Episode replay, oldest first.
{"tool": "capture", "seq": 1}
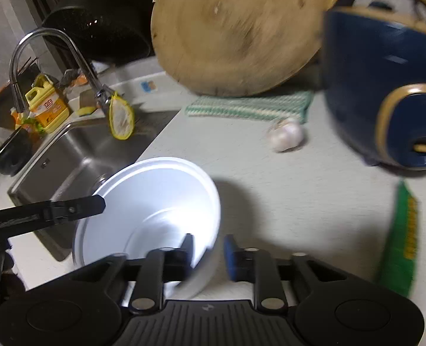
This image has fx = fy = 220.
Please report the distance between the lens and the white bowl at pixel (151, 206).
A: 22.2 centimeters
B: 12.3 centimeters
A
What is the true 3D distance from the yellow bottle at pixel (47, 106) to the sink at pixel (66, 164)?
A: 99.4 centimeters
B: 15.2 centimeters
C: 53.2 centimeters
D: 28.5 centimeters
D
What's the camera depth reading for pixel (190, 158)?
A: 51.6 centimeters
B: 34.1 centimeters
B
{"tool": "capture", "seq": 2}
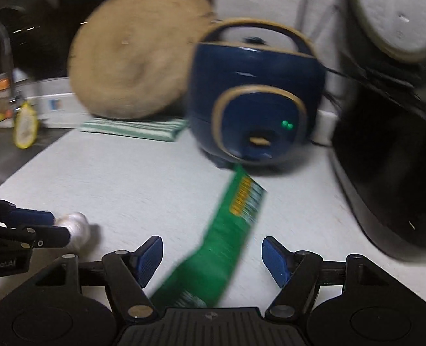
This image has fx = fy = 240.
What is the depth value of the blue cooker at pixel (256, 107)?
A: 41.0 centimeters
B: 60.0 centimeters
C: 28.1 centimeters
C
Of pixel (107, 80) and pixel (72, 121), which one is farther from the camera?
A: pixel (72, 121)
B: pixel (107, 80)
A
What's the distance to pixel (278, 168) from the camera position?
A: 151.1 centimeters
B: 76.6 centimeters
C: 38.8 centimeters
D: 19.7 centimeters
C
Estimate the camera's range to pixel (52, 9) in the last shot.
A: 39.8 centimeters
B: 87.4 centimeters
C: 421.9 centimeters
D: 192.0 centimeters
A
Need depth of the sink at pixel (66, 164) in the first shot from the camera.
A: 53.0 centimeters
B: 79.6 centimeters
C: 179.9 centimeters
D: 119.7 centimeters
B
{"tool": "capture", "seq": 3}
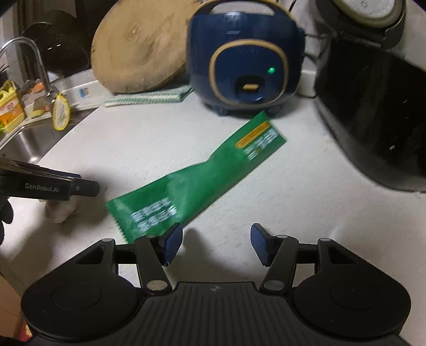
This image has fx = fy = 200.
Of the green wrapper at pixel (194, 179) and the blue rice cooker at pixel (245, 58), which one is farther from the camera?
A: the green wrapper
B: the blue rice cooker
B
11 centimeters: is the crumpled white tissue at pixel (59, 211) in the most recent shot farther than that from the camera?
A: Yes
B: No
A
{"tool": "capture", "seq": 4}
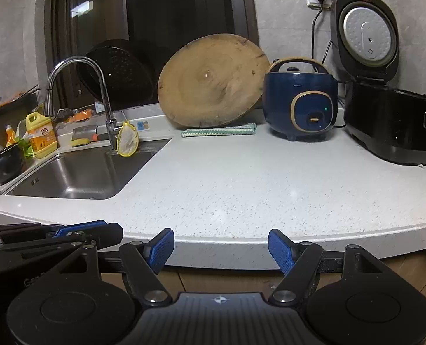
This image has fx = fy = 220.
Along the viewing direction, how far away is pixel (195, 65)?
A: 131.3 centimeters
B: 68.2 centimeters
B
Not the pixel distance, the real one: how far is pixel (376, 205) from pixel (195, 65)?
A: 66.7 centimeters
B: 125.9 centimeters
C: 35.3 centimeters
A
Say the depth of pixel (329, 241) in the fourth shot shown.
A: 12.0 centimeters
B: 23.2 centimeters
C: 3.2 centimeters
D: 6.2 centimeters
B
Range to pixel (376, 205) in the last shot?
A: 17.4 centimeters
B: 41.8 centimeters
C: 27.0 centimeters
C
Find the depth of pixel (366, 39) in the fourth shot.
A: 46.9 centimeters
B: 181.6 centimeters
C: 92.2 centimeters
A
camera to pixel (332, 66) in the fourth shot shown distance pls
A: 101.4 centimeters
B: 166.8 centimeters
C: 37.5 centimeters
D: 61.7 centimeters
D
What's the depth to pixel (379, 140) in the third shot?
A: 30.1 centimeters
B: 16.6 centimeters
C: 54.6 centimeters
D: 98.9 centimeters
B
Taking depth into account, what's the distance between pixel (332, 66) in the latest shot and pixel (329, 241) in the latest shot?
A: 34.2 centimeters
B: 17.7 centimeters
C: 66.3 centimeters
C
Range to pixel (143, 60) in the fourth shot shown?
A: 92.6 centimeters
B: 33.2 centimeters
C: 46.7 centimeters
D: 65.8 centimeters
D
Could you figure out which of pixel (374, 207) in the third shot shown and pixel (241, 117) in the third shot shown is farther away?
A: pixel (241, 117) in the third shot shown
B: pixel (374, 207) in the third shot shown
A
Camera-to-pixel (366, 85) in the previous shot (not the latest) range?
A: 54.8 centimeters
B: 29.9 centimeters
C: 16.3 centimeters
C
